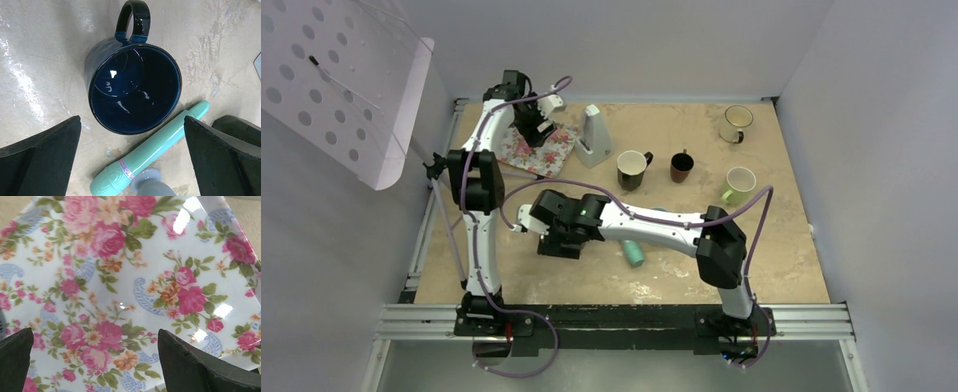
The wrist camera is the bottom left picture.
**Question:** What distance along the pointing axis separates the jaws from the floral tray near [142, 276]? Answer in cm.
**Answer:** 5.7 centimeters along the approach axis.

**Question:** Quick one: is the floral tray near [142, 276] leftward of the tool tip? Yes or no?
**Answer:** no

